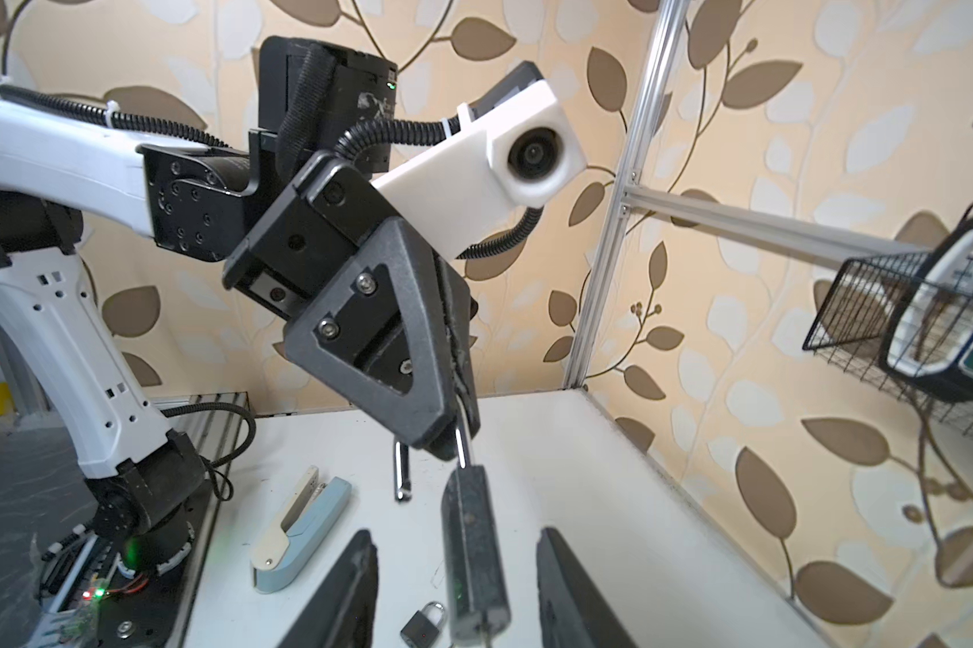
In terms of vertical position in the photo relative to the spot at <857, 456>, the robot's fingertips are further down.
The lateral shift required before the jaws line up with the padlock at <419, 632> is 39 millimeters left.
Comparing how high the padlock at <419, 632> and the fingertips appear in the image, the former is lower.
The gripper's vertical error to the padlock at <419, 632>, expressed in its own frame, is 366 millimeters down.
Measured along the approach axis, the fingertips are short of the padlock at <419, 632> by 170 millimeters.
